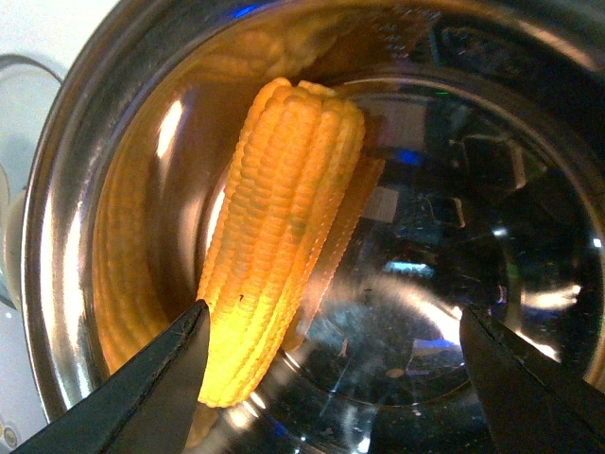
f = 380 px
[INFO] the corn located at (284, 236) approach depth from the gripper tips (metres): 0.061
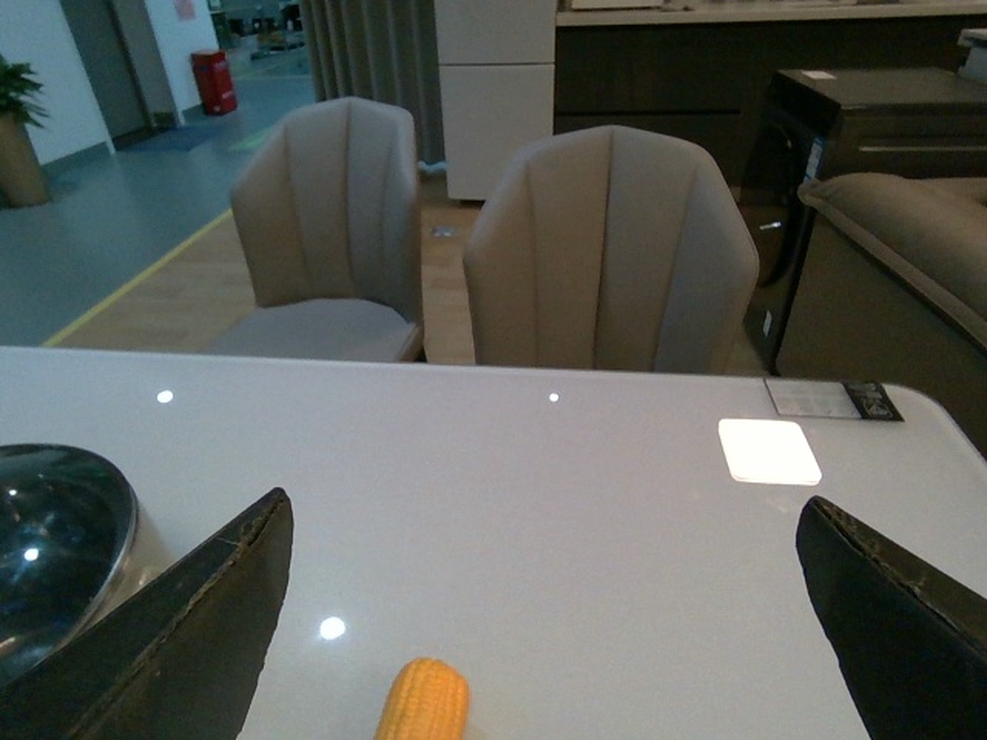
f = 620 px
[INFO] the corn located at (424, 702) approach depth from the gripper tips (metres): 0.152
